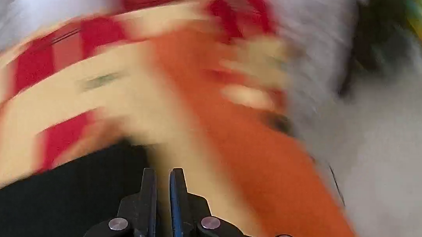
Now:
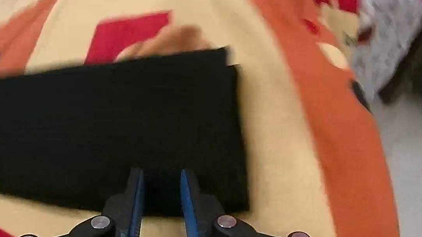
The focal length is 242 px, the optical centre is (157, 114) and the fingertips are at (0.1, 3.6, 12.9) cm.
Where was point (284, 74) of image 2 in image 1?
[194, 137]
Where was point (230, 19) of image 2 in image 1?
[143, 101]
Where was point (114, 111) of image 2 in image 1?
[59, 211]
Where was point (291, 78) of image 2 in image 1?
[202, 138]
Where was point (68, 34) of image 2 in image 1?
[16, 147]
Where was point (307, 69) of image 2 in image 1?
[217, 125]
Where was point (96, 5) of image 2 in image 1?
[34, 114]
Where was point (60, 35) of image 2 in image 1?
[9, 150]
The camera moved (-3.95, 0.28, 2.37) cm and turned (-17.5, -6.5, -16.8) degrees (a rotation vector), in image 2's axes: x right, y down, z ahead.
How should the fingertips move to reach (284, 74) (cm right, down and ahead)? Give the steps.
In image 1: (194, 137)
Lens distortion: too large to triangulate
Depth ≈ 15.3 cm
Right of the camera ≈ 9.0 cm
Down from the camera ≈ -2.9 cm
From the fingertips = (right, down, depth) - fingertips = (9.0, -2.9, 15.3) - (0.1, 3.6, 12.9) = (8.9, -6.5, 2.4) cm
Between the fingers? no
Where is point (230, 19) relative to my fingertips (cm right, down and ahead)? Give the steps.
In image 1: (143, 101)
Lens distortion: too large to triangulate
Depth ≈ 20.7 cm
Right of the camera ≈ 6.9 cm
Down from the camera ≈ -8.9 cm
From the fingertips = (right, down, depth) - fingertips = (6.9, -8.9, 20.7) - (0.1, 3.6, 12.9) = (6.8, -12.5, 7.8) cm
Between the fingers? no
